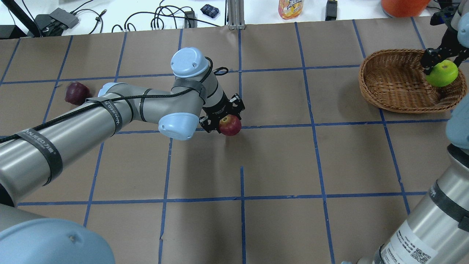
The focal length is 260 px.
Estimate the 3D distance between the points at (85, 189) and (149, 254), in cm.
30.4
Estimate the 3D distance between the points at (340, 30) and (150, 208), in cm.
97.6
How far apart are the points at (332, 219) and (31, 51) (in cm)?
134.4
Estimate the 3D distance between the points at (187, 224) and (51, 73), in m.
0.84
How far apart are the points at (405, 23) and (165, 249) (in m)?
1.22
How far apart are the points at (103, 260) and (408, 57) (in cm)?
106.7
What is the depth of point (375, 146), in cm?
83.2
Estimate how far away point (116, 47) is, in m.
1.07
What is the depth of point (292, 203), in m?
0.77
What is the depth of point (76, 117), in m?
0.42
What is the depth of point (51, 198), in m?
0.82
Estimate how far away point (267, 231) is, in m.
0.74
